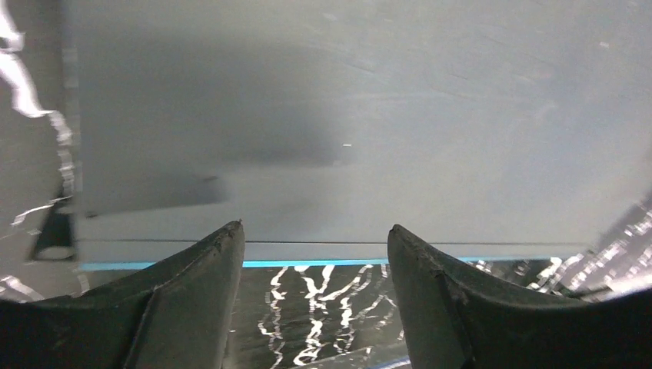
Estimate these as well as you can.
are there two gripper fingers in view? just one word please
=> yes
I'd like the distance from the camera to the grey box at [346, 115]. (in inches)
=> Roughly 6.1 inches.
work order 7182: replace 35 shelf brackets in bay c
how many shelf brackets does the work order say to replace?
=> 35 brackets
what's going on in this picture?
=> a large flat grey panel with a bright blue line along its lower edge sits over a dark surface with white marble-like veins, with two dark gripper fingers in front.
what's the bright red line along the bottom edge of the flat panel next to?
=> that line is actually blue, and it's next to a dark surface with white veins.
